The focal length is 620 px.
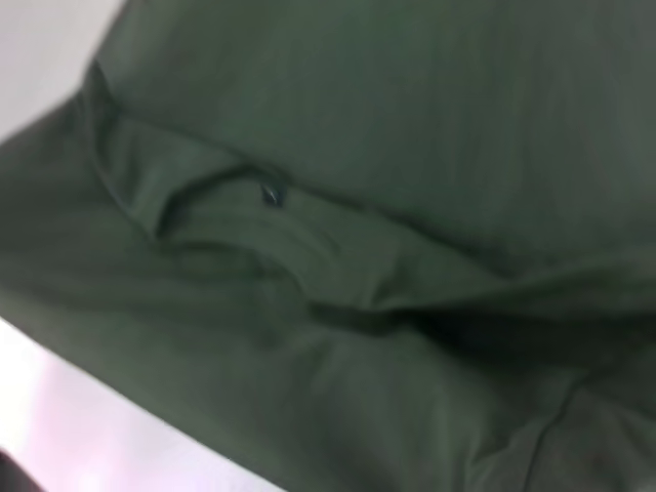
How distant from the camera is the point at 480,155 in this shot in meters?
0.348

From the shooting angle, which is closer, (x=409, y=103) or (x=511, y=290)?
(x=511, y=290)

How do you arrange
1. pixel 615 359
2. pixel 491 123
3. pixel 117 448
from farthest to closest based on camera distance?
pixel 117 448, pixel 491 123, pixel 615 359

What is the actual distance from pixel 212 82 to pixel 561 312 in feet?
0.987

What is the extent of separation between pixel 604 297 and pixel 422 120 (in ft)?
0.484

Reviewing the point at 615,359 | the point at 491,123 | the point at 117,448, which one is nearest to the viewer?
the point at 615,359

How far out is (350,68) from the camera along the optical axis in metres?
0.411

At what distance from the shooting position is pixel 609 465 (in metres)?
0.266

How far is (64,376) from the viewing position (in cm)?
45.4

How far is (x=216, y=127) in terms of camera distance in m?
0.445

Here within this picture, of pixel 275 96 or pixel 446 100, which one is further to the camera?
pixel 275 96

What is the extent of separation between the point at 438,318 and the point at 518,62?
5.97 inches

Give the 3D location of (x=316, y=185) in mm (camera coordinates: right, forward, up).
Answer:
(-11, 395, 41)

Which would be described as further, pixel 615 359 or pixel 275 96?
pixel 275 96

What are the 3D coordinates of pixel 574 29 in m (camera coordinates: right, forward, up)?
(0.130, 0.341, 0.119)

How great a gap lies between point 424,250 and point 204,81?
23.3 cm

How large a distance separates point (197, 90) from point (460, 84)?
0.205m

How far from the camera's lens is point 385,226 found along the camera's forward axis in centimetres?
35.6

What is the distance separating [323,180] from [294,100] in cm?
7.0

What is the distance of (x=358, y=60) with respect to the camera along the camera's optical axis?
409mm

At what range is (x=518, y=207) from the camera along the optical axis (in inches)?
12.94

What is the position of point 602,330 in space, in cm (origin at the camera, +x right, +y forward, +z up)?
(12.5, 29.3, -3.8)

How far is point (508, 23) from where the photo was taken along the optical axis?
0.362 meters
